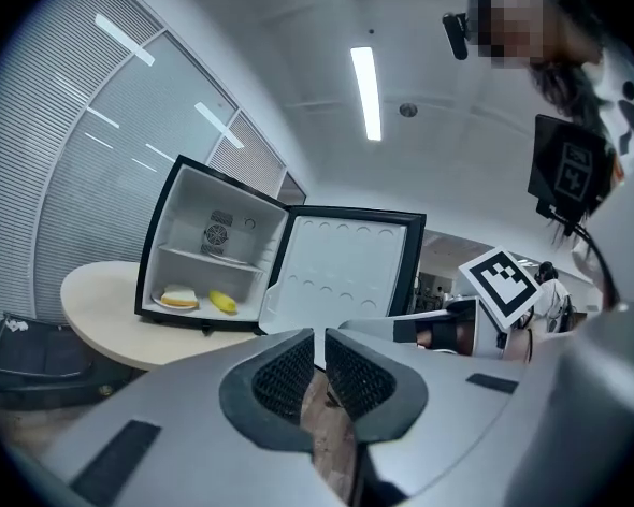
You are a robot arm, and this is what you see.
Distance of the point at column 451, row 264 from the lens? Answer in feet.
10.6

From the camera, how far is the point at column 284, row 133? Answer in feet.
6.7

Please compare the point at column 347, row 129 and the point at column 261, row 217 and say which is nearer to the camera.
point at column 261, row 217

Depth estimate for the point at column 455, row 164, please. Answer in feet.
7.3

